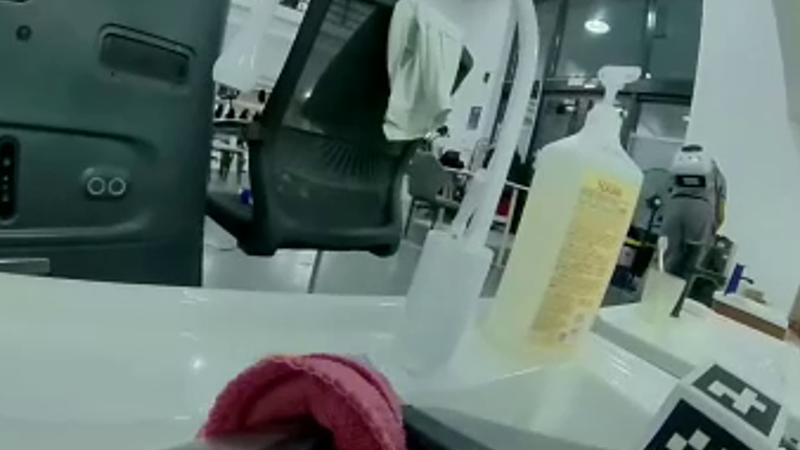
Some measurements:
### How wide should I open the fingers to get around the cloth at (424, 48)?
13.5cm.

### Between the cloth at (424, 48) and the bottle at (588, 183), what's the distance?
51.8cm.

